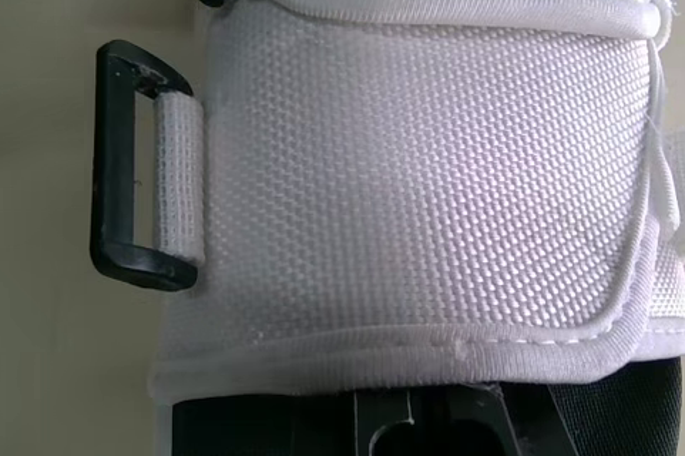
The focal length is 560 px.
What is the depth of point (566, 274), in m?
0.072
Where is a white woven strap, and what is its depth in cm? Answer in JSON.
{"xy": [178, 113], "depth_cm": 7.7}
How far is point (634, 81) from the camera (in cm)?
8.8
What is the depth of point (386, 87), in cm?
7.6
